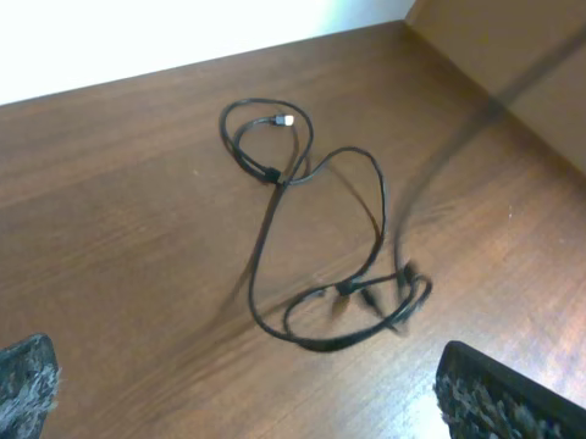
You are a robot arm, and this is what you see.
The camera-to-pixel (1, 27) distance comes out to 396 mm.
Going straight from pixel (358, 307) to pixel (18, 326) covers 360 mm.
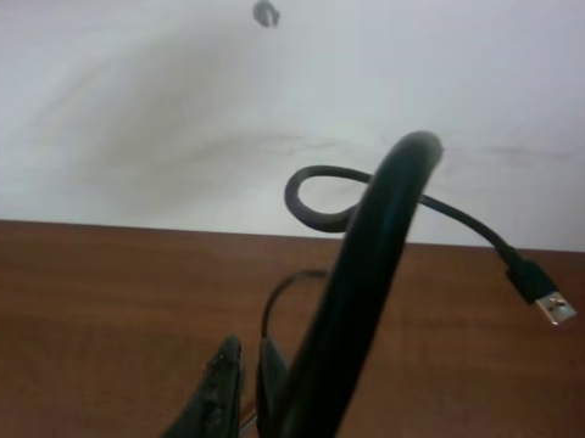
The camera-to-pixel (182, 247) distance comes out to 557 mm.
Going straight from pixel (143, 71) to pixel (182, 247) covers 292 mm.
